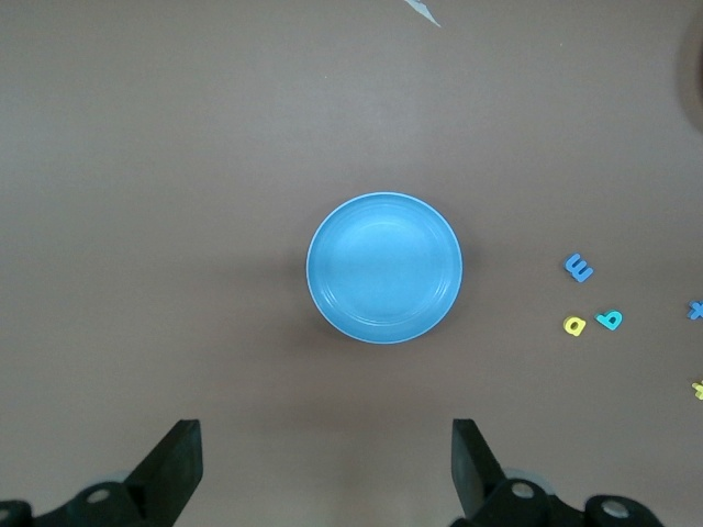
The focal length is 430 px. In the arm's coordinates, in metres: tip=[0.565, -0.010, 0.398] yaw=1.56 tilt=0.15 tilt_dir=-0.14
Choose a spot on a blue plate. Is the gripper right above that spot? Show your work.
Blue plate: at (383, 267)
Where the gripper would land: (352, 242)
Offset right in the picture ≈ 0.040 m
Offset up in the picture ≈ -0.034 m
Picture right, in the arm's axes = (cos(yaw), sin(yaw)) = (cos(1.56), sin(1.56)) = (0.011, 1.000)
Picture up, in the arm's axes = (-sin(yaw), cos(yaw)) = (-1.000, 0.011)
Move = offset right × picture right + offset up × picture up = 0.040 × (0.011, 1.000) + (-0.034) × (-1.000, 0.011) = (0.034, 0.040) m
Goal = tip + move = (0.565, -0.010) + (0.034, 0.040) = (0.599, 0.030) m
Distance to move = √(0.034² + 0.040²) = 0.052 m
Lined up (within 0.02 m)? 0.052 ≥ 0.02, so no
